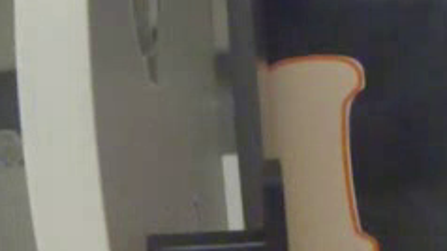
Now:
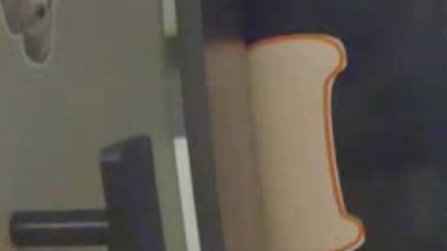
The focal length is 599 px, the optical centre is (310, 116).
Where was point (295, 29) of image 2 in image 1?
[315, 49]
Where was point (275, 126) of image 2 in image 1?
[294, 146]
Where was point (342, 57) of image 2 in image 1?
[361, 78]
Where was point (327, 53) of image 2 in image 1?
[346, 74]
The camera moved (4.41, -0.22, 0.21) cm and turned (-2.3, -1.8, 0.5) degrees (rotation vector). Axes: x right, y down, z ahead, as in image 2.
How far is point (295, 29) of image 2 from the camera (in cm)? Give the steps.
In image 1: (315, 49)
Lens distortion: too large to triangulate
Depth by eye ≈ 70.1 cm
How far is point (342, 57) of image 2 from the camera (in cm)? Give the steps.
In image 1: (361, 78)
Lens distortion: too large to triangulate
Depth by eye ≈ 71.1 cm
